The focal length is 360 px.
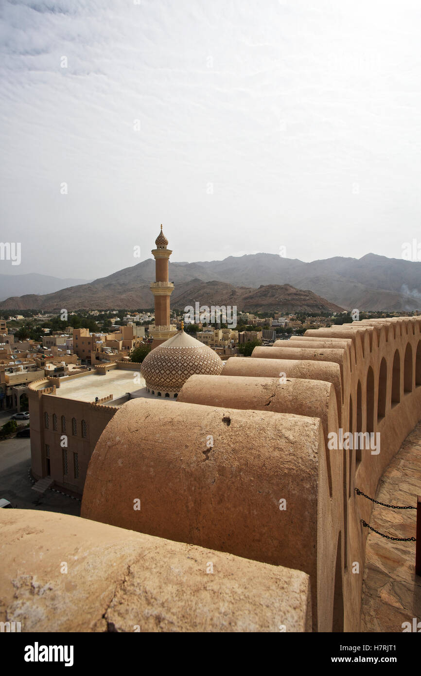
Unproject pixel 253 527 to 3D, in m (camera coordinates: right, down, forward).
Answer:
(0.26, 1.17, 2.24)

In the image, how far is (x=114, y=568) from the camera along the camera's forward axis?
5.26 ft

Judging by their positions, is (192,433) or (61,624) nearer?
(61,624)

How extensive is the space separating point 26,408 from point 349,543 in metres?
27.9

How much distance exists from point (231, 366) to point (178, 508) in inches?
125

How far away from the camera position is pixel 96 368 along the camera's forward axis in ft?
68.0

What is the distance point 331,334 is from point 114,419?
6.54 m

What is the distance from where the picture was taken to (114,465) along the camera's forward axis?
280cm

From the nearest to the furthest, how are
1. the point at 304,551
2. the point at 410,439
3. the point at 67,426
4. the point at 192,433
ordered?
1. the point at 304,551
2. the point at 192,433
3. the point at 410,439
4. the point at 67,426

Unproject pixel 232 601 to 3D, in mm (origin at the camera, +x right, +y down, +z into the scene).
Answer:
(89, 1060, 1462)

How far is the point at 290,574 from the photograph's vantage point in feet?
5.46

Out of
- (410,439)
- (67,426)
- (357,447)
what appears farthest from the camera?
(67,426)

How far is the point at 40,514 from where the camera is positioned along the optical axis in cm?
218

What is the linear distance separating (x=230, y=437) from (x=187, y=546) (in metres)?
0.83

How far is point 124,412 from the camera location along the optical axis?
3199mm

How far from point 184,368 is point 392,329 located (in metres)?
7.08

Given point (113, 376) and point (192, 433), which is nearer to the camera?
point (192, 433)

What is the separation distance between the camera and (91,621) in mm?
1356

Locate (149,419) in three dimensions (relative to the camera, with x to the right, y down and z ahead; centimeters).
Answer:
(-50, 67, 299)

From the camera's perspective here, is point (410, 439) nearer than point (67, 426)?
Yes

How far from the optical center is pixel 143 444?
2.79 metres

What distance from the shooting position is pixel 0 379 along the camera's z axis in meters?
28.1

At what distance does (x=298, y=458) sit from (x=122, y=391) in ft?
48.2
